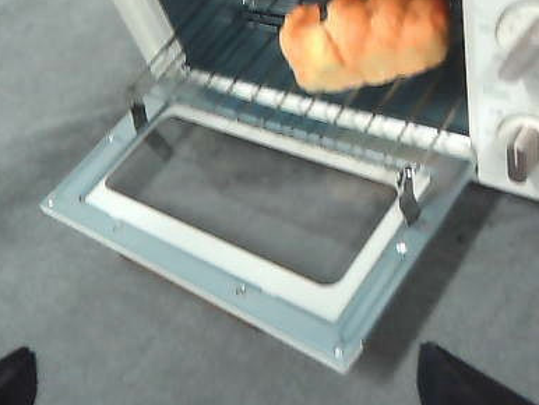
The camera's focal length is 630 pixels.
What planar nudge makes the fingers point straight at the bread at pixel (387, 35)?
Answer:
Roughly 9.9 cm to the right and 3.4 cm up.
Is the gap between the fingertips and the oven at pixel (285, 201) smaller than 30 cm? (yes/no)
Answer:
no
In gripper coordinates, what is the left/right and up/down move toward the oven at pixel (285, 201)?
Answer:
To center the oven at pixel (285, 201) on the tool axis, the gripper moves 4.6 cm to the right and 9.6 cm down.
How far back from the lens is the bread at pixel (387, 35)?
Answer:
38.9 cm from the camera.
